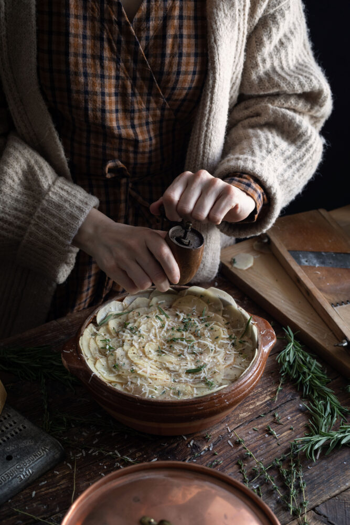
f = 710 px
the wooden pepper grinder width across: 0.049m.
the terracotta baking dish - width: 0.232m.
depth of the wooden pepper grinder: 1.067m.
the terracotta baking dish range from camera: 0.969m.
